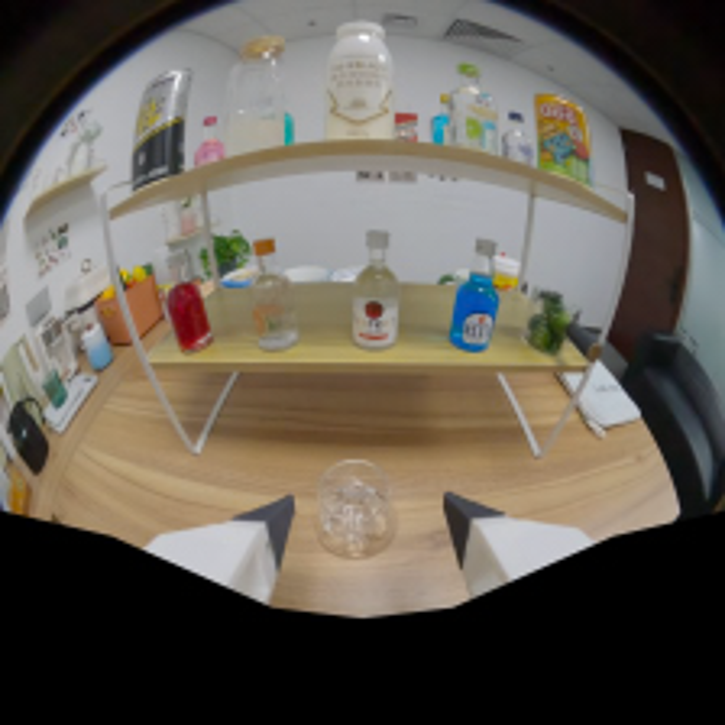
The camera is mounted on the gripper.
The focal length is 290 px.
Where in the image do you see a white-labelled bottle, and how far from the camera (in millimeters)? Answer "N/A" if you can't see it.
<377, 296>, 215 mm
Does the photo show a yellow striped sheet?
no
Where in the image can you see a red bottle? Answer "N/A" if you can't see it.
<189, 312>
How much is the distance from point <318, 406> to the two-tier shelf @ <373, 354>? Measure in millimeters. A rough figure will do. Answer "N/A" if you can't see it.
202 mm
At which pixel can you see a blue bottle, and how far away, in millimeters? Answer "N/A" if you can't see it.
<474, 309>, 221 mm
